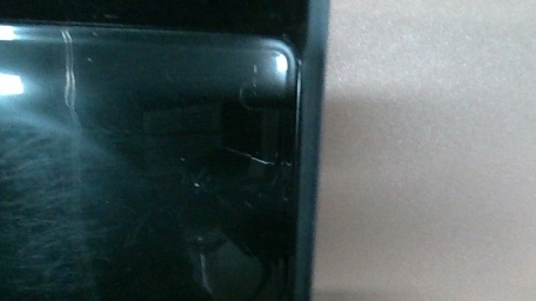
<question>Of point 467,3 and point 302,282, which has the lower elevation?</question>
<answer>point 467,3</answer>
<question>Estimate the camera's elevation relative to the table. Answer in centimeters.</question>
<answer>18.8 centimeters</answer>
